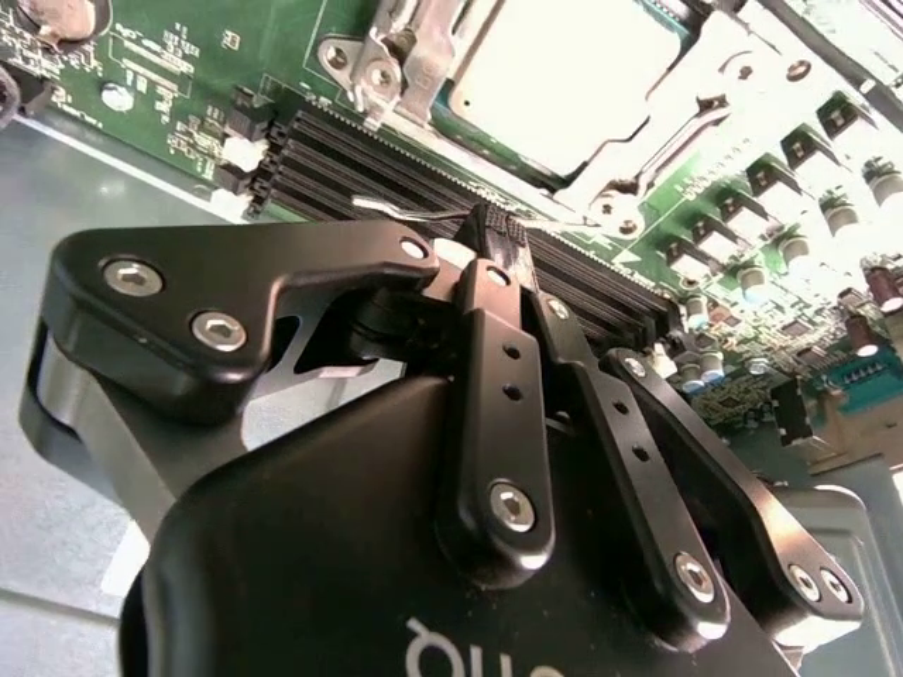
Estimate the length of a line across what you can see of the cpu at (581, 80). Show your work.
Actual size: about 4.3 cm
Opposite edges: (492, 25), (643, 118)
Size in pixels = sqrt((643 - 492)^2 + (118 - 25)^2) = 177 px
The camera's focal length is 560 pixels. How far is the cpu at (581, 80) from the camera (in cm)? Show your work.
Distance = focal length * actual size / size in pixels = 560 * 4.3 / 177 = 13.6 cm
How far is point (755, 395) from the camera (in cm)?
22.4
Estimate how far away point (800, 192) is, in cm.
14.6
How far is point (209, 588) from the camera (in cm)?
5.2
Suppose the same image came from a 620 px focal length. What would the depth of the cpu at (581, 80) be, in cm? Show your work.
Distance = focal length * actual size / size in pixels = 620 * 4.3 / 177 = 15.1 cm
